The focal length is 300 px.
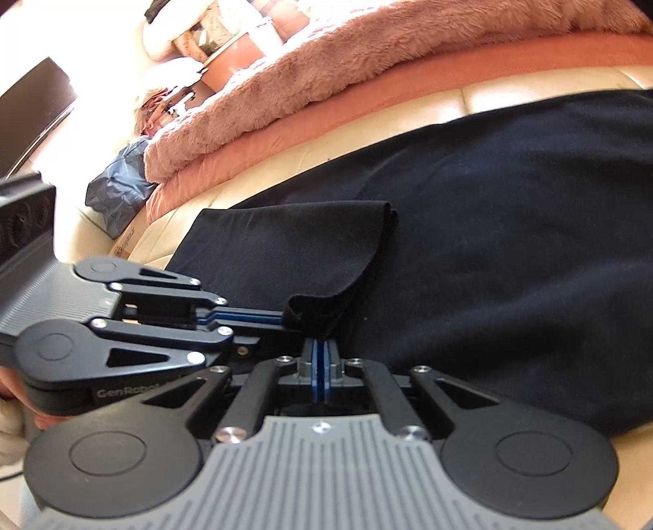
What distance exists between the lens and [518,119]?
16.4cm

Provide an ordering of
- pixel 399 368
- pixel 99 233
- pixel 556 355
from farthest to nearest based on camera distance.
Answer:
pixel 99 233, pixel 399 368, pixel 556 355

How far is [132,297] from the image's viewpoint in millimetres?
154

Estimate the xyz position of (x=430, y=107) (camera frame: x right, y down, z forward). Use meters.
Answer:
(0.109, -0.170, 0.265)

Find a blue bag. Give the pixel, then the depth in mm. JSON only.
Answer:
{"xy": [118, 196], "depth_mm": 1122}

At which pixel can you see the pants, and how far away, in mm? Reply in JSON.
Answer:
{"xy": [510, 245], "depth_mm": 130}

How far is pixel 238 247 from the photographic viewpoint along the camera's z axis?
0.29 meters

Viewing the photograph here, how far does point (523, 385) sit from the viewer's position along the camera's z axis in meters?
0.09

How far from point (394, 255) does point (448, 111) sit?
17.9 centimetres

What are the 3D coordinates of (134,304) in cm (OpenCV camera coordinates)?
(-11.2, 1.8, 15.5)

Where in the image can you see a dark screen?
[33,114]

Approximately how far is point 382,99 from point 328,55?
118mm

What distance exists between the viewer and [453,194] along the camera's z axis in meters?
0.17

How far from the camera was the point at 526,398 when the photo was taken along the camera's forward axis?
0.09 meters

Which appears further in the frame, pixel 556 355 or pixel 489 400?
pixel 556 355

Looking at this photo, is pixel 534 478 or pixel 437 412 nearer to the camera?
pixel 534 478

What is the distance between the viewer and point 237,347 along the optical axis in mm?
146

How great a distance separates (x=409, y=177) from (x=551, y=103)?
0.13 meters

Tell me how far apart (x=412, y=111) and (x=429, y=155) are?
116mm

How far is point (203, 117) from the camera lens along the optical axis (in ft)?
1.65
